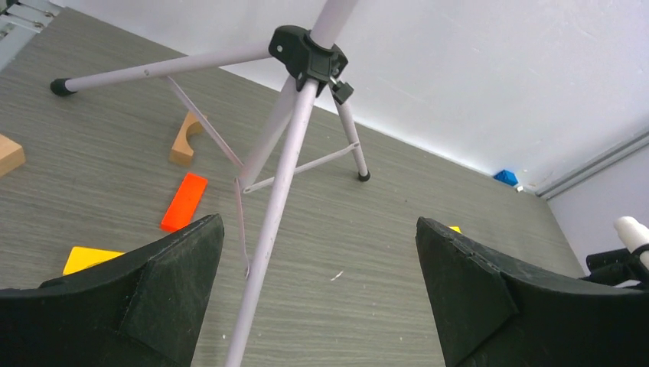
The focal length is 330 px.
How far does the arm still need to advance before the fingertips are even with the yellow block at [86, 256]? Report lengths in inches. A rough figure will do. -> 2
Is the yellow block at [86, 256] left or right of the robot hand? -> left
